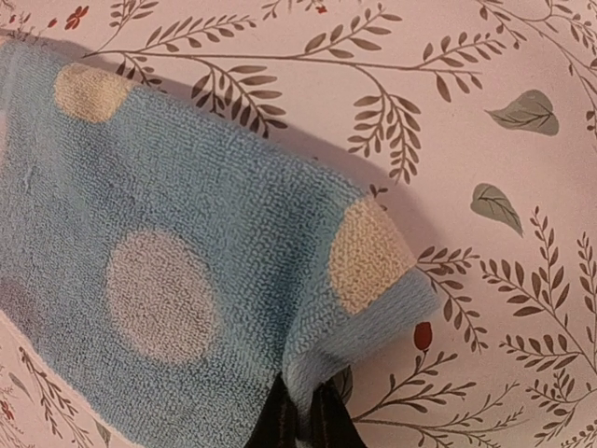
How far away from the viewer does the point at (27,280) sit?
=> roughly 10.3 centimeters
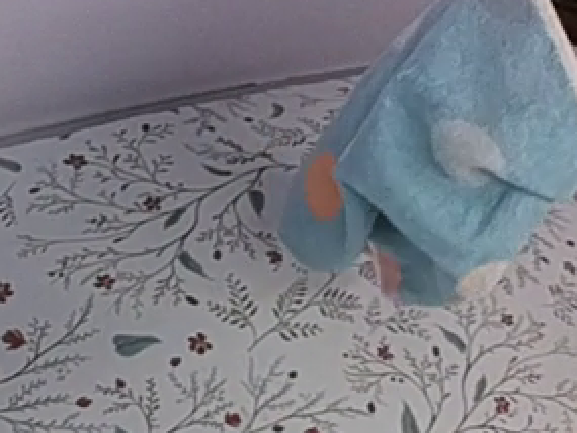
How far away from the viewer does the point at (298,322) sit?
=> roughly 50.6 centimeters
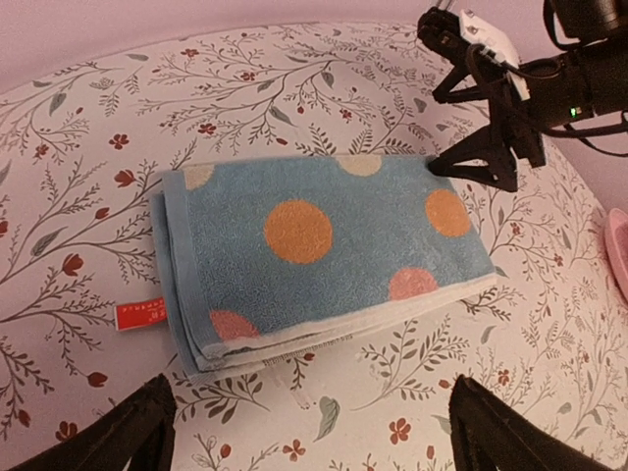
How far away from the viewer does the point at (129,319) sit?
=> roughly 17.0 centimeters
